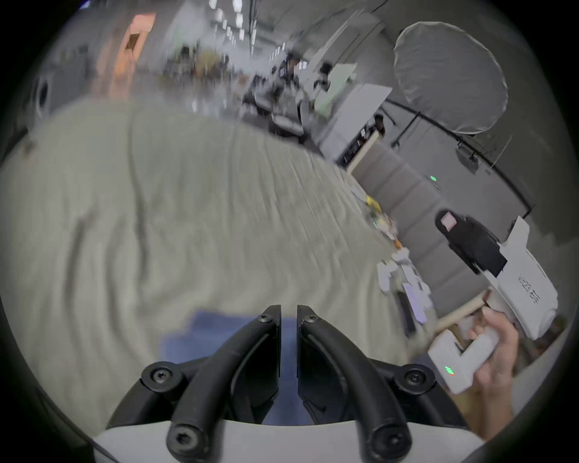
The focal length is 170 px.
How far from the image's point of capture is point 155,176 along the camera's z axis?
1.000 feet

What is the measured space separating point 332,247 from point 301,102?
268.6cm

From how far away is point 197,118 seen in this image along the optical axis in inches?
24.61

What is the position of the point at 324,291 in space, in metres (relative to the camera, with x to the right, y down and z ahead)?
(0.076, 0.129, 0.354)

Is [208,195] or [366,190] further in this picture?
[366,190]

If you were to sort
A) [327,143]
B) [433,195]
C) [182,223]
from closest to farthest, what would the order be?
1. [182,223]
2. [433,195]
3. [327,143]

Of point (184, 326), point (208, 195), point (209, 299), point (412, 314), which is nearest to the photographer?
point (184, 326)

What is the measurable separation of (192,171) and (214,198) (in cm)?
11.3

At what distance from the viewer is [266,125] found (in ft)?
9.686

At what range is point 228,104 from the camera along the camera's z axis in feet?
10.309

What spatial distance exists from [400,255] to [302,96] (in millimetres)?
2602

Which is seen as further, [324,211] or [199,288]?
[324,211]

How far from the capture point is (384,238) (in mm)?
731

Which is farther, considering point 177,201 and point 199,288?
point 177,201

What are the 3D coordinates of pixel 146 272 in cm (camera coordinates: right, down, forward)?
(-21.2, 6.0, 19.1)

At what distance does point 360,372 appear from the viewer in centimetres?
4.6

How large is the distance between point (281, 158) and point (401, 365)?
2.874ft

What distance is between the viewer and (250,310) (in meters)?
0.249

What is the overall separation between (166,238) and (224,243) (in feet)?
0.353

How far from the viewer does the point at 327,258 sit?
432 mm

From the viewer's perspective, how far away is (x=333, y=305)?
338mm

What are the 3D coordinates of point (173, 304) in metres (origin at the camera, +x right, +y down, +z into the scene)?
(-0.162, 0.100, 0.190)

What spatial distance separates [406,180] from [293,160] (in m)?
0.641
